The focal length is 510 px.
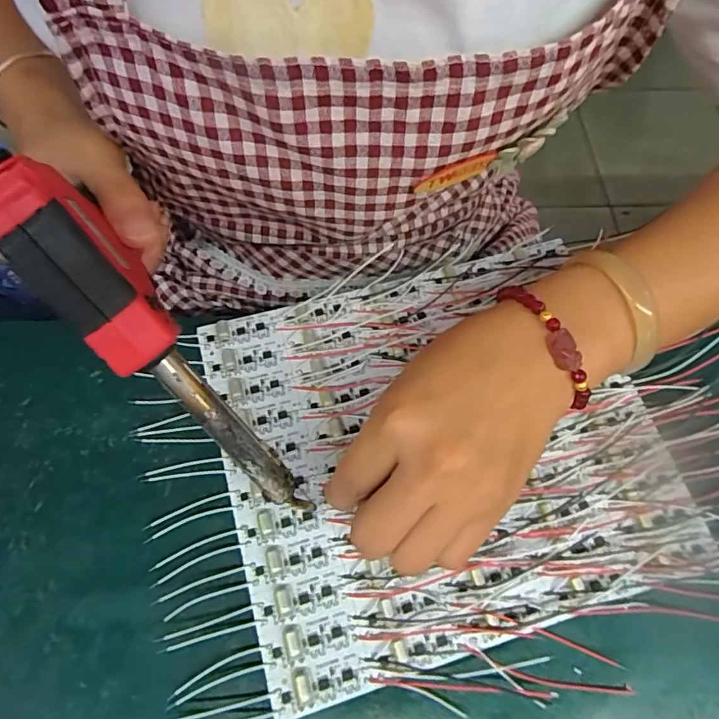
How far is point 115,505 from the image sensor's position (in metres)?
0.260

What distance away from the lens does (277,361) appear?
291 millimetres

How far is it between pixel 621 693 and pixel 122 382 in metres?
0.292

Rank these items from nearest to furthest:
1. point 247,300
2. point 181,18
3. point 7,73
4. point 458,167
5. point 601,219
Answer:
point 181,18 → point 458,167 → point 7,73 → point 247,300 → point 601,219

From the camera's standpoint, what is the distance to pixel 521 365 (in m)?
0.214

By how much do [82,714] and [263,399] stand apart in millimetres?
161

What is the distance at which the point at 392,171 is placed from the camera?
9.00 inches

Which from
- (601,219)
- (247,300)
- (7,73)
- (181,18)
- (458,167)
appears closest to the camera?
(181,18)

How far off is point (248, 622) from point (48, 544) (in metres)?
0.106

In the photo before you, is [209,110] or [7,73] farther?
[7,73]

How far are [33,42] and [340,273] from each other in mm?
248

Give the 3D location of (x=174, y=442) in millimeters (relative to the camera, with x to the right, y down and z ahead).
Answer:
(-99, 44, 274)

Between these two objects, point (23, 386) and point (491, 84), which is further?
point (23, 386)

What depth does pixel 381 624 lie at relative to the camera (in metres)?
0.249

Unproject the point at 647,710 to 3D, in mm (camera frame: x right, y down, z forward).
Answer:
(132, 161, 243)

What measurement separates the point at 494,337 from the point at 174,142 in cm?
16.7

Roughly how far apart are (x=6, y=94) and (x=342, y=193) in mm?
204

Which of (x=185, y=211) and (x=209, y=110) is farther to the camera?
(x=185, y=211)

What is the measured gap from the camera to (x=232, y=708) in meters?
0.232

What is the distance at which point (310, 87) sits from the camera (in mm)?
191

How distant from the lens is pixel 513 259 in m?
0.318

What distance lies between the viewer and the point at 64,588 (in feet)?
0.810

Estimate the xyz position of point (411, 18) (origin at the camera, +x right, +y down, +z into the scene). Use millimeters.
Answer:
(20, -129, 188)
